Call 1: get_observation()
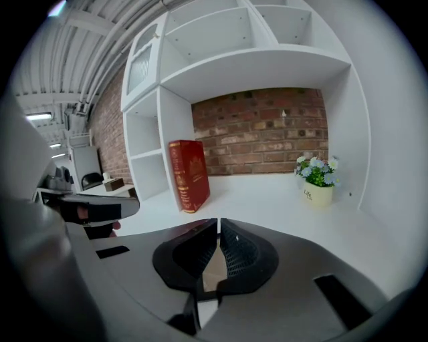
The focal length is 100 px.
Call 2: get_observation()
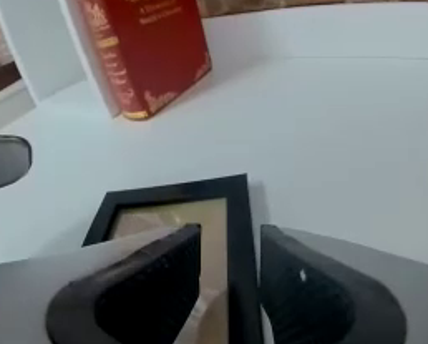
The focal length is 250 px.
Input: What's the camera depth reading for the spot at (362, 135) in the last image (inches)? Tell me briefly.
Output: Approximately 7.4 inches.
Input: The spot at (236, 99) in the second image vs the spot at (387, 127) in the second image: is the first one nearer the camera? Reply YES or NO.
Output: NO
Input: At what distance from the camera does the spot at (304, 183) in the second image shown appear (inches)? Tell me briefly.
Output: 6.7 inches from the camera.
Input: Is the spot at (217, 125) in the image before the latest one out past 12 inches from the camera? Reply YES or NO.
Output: YES
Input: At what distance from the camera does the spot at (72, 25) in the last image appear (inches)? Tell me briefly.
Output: Close to 9.6 inches.
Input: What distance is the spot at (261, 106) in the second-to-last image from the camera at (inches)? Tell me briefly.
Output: Looks like 17.5 inches.
